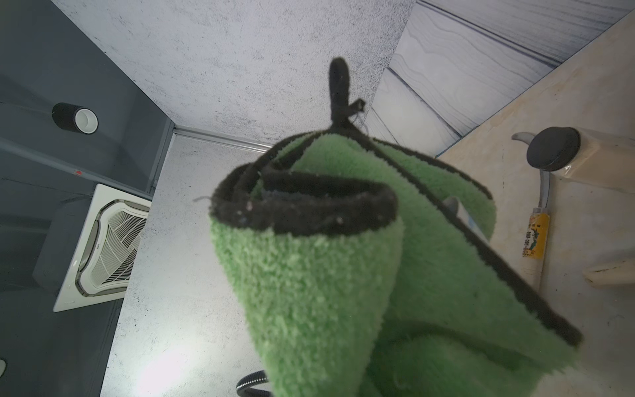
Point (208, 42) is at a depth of 46.8 cm.
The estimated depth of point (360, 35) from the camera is 39.3 cm.
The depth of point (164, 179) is 79.5 cm.
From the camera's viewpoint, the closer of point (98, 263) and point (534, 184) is point (534, 184).
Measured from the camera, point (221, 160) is 82.2 cm away.
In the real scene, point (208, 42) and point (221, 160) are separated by 40.5 cm, point to point.
